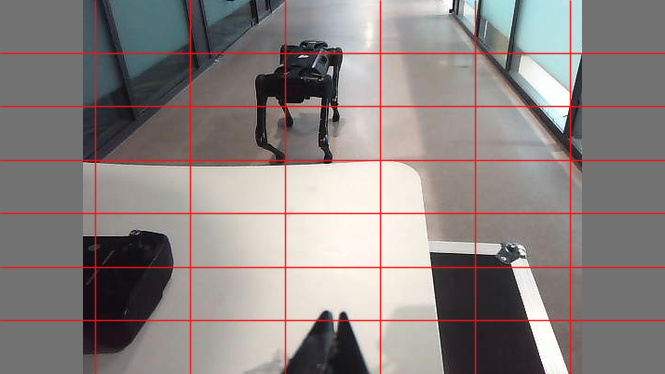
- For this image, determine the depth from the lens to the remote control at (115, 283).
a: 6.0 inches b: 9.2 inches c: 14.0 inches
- c: 14.0 inches
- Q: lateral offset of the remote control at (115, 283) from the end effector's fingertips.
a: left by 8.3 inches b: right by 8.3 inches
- a: left by 8.3 inches
